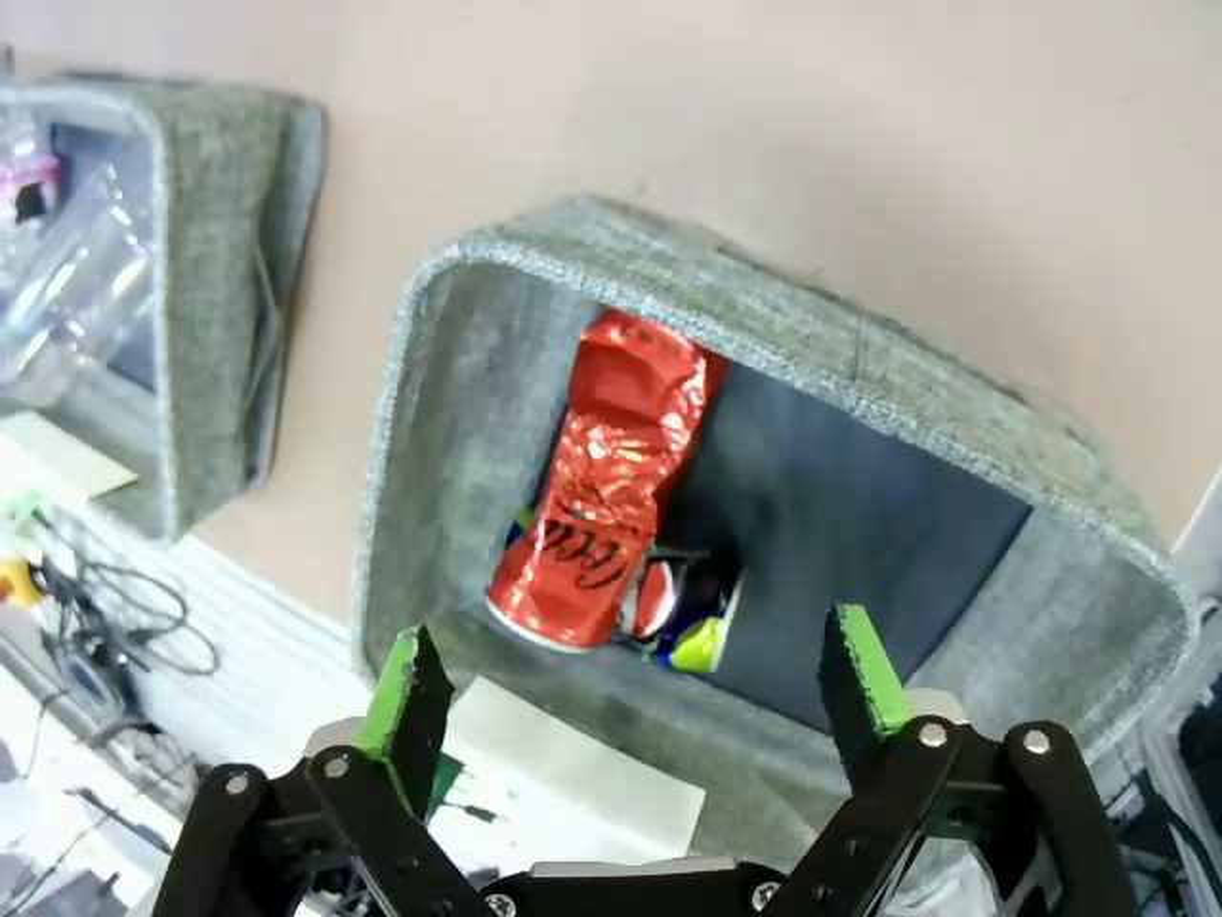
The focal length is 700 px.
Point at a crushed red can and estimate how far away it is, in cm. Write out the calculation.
Location: (642, 383)
Endpoints: (553, 464), (664, 511)
Size in pixels = sqrt((664 - 553)^2 + (511 - 464)^2) = 121 px
True size: about 4.3 cm
Depth = focal length * true size / size in pixels = 700 * 4.3 / 121 = 24.9 cm
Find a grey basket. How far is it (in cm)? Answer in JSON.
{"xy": [1075, 629], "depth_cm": 23.6}
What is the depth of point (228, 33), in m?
0.277
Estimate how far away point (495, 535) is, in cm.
33.1
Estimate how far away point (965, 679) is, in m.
0.288
